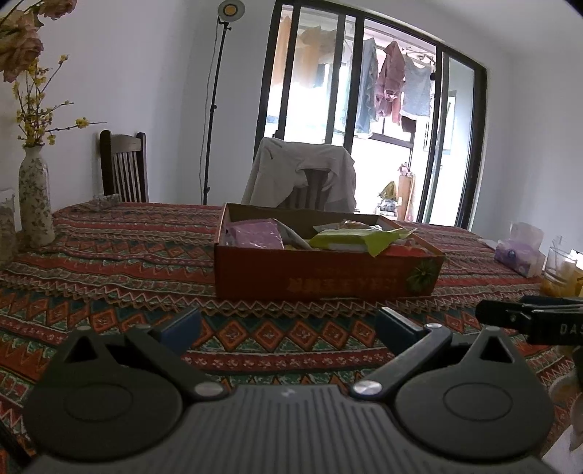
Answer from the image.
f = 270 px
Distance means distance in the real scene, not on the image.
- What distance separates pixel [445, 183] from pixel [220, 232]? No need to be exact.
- around 291 cm
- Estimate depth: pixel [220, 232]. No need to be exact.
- around 34 cm
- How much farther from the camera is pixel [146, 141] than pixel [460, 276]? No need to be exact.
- around 73 cm
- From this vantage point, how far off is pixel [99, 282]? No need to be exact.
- around 30 cm
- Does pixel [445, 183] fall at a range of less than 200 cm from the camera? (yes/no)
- no
